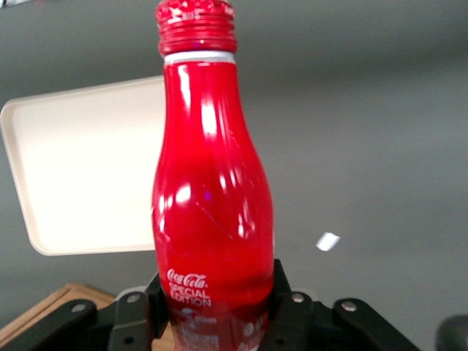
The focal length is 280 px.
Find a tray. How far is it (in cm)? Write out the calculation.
Pixel: (80, 175)
Edge pixels: (81, 88), (90, 253)
Size in the image = sqrt((90 - 81)^2 + (253 - 88)^2) = 165 px
Physical size: about 27.4 cm
Distance from the camera = focal length * physical size / size in the image = 280 * 27.4 / 165 = 46.5 cm
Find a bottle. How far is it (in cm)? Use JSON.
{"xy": [212, 197], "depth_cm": 8.9}
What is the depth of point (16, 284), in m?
0.519
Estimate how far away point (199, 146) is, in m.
0.089
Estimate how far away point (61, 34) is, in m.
0.431
